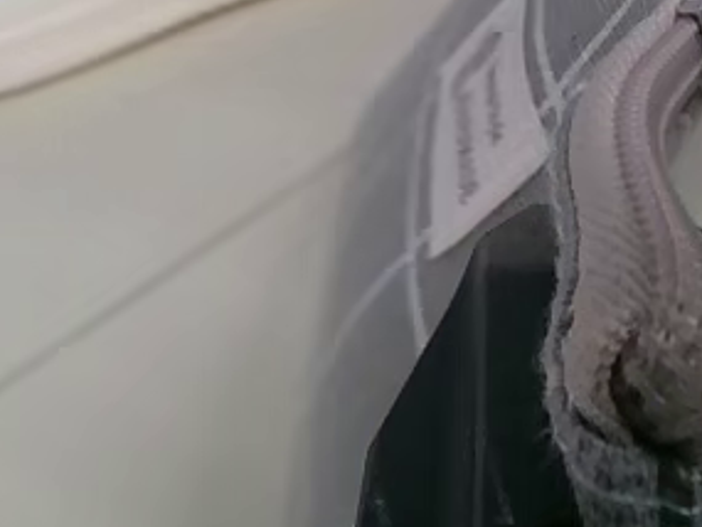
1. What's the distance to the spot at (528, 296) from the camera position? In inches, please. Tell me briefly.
Roughly 2.7 in from the viewpoint.
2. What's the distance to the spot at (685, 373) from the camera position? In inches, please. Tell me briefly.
Roughly 2.4 in from the viewpoint.
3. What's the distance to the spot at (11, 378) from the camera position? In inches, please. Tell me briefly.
Roughly 9.3 in from the viewpoint.
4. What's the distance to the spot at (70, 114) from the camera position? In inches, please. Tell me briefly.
Roughly 13.2 in from the viewpoint.
